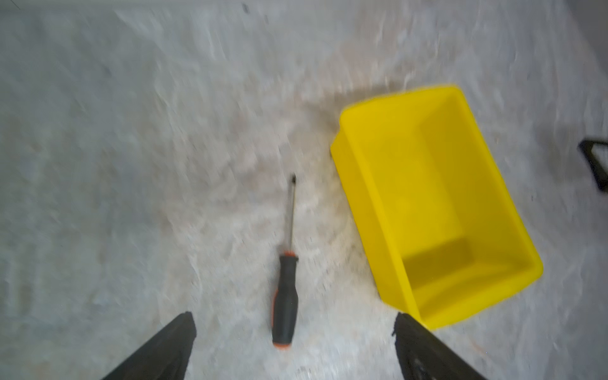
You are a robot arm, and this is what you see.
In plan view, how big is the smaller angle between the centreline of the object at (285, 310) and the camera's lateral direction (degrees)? 83 degrees
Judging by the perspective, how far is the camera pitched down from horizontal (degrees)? 73 degrees
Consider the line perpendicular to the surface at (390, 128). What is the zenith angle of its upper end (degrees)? 67 degrees
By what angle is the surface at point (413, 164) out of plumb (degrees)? 89 degrees
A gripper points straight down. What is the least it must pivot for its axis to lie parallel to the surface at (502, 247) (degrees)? 7 degrees
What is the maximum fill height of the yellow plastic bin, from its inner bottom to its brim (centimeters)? 6.8 cm
